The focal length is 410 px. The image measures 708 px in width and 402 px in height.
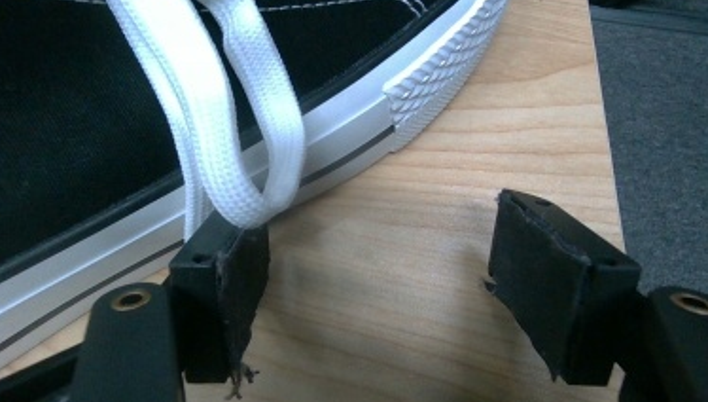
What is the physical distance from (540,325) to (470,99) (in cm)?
10.6

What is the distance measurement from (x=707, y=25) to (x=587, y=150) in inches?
49.48

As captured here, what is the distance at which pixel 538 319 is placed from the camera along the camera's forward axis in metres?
0.083

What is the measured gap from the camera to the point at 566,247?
0.075 meters

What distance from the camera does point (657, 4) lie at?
1.087 meters

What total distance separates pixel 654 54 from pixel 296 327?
1.208 metres

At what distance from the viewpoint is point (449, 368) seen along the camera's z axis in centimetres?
12.7

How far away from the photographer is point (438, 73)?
5.44 inches

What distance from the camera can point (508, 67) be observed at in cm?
17.3

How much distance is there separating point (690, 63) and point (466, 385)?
3.967ft

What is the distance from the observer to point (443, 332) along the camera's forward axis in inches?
5.16

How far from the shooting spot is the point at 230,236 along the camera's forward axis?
7.7 cm

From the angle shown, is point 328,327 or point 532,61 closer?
point 328,327

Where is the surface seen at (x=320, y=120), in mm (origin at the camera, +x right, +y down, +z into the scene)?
(-10, -25, 126)

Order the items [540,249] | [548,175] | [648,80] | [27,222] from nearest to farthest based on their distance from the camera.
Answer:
[540,249], [27,222], [548,175], [648,80]

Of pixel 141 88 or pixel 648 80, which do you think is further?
pixel 648 80

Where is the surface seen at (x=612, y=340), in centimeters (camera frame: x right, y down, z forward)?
(4.5, 2.4, 7.2)

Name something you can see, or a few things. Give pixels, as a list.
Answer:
- black-and-white sneaker (53, 90)
